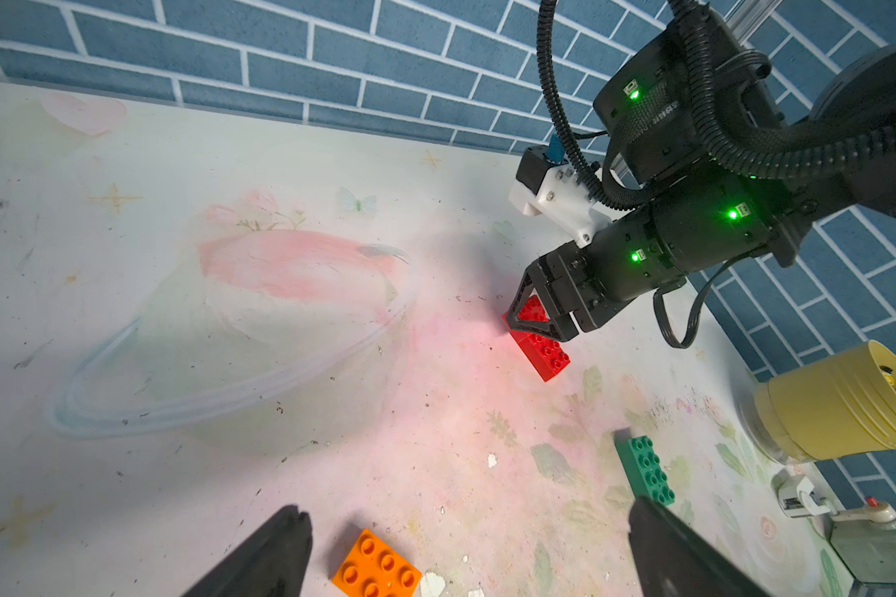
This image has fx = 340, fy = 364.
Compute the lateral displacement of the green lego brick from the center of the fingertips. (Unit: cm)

Right: 17.3 centimeters.

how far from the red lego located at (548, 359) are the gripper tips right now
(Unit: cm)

About 27.4 centimeters.

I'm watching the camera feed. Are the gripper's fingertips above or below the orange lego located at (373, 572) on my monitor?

Above.

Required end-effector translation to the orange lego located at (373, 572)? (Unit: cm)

Left: 5.9 centimeters, down: 14.3 centimeters, forward: 6.0 centimeters.

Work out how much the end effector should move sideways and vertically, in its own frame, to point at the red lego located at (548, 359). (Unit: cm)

Right: 8.4 centimeters, down: 11.3 centimeters.

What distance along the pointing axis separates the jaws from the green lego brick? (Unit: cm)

About 18.2 centimeters.

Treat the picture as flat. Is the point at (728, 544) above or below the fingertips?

Below.

